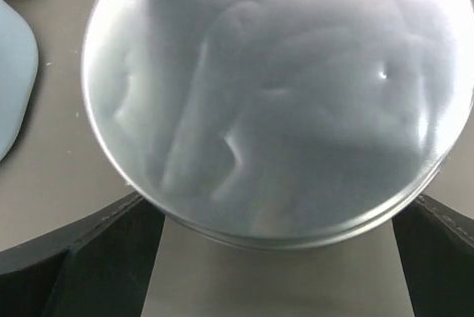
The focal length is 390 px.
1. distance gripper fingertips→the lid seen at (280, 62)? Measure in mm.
79 millimetres
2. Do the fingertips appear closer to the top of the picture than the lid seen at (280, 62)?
no
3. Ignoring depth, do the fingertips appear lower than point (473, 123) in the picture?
yes
